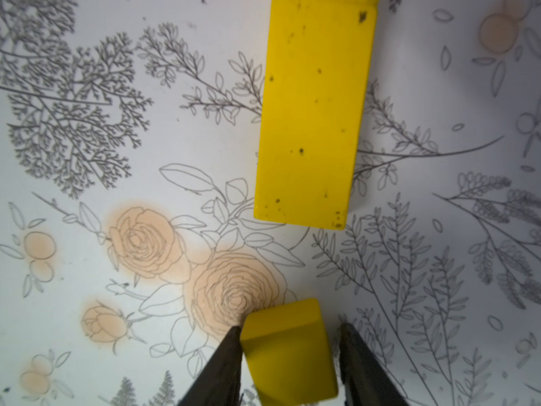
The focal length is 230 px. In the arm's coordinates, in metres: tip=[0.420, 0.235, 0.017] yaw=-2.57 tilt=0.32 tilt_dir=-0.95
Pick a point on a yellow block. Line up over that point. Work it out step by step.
Yellow block: pixel (288, 355)
Going straight down, the gripper lands at: (290, 338)
Error right in the picture: about -0.001 m
Error up in the picture: about 0.003 m
Picture right, in the arm's axes = (cos(yaw), sin(yaw)) = (cos(-2.57), sin(-2.57)) = (-0.841, -0.541)
Picture up, in the arm's axes = (-sin(yaw), cos(yaw)) = (0.541, -0.841)
Move = error right * picture right + error up * picture up = -0.001 * (-0.841, -0.541) + 0.003 * (0.541, -0.841) = (0.002, -0.002) m
Goal = tip + move = (0.420, 0.235) + (0.002, -0.002) = (0.422, 0.233) m
Distance to move = sqrt(0.002^2 + (-0.002)^2) = 0.003 m
Lined up before moving (within 0.02 m)? 0.003 < 0.02, so yes
